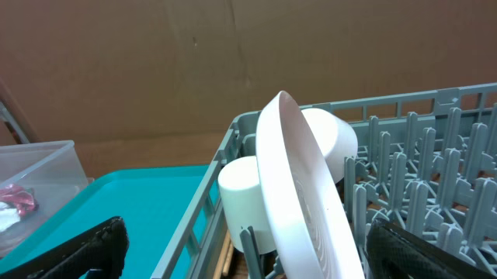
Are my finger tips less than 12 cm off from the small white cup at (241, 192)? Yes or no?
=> no
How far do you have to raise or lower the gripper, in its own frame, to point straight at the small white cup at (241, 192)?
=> 7.6 cm down
